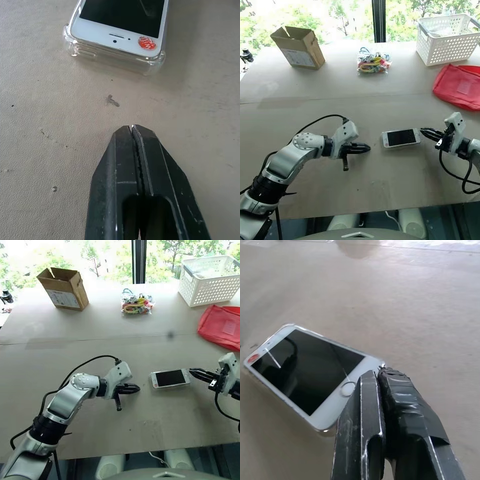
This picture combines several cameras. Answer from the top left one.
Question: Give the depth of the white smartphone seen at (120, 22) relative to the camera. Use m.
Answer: 0.129 m

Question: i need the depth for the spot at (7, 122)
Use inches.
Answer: 3.9 in

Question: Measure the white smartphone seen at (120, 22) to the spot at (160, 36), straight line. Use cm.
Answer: 2.8 cm

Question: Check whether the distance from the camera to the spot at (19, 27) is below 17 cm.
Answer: Yep

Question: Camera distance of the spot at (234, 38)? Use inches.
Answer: 6.2 in

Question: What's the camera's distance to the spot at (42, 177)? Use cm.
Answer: 9.1 cm

